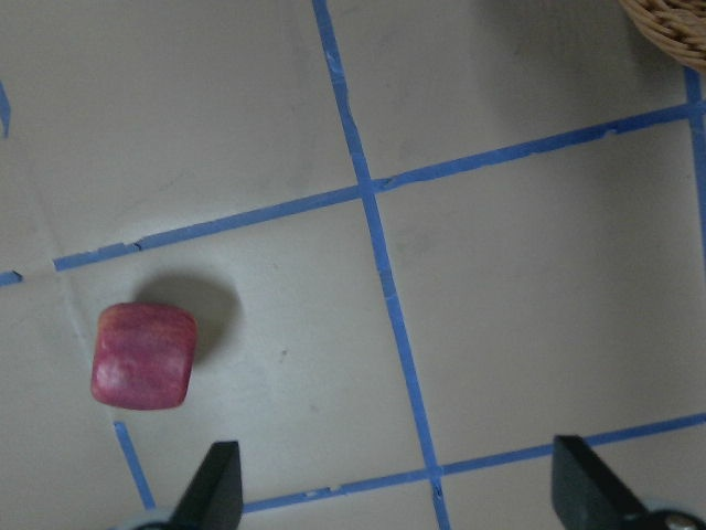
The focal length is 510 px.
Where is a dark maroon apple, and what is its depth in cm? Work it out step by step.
Location: (146, 341)
Edges: (138, 408), (150, 303)
Size in the image = sqrt((150 - 138)^2 + (408 - 303)^2) = 106 px
Actual size ≈ 7.7 cm
Distance = focal length * actual size / size in the image = 510 * 7.7 / 106 = 37.0 cm
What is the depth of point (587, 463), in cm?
12.7
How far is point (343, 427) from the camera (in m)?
0.420
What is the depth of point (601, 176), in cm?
36.9
